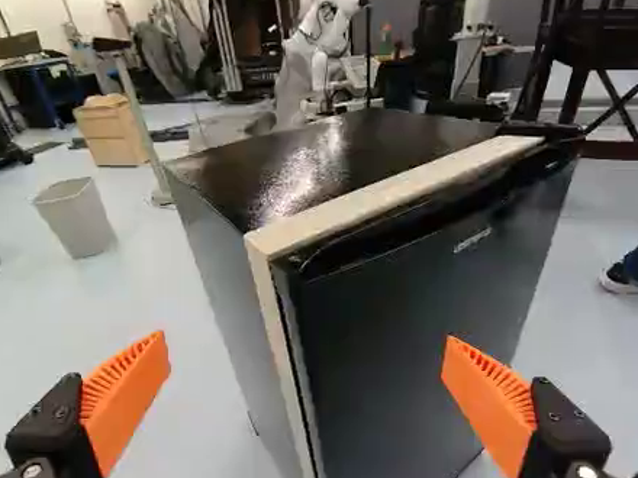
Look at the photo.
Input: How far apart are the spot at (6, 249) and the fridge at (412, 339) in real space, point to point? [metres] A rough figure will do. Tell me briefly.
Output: I get 2.7 meters.
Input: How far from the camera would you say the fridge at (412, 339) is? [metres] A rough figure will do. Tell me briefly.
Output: I'd say 0.4 meters.
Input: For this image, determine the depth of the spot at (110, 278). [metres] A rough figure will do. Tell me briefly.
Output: Somewhere near 1.7 meters.
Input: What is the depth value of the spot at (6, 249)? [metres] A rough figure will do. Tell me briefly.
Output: It's 2.2 meters away.
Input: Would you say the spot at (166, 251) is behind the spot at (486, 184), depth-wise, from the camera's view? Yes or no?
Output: yes
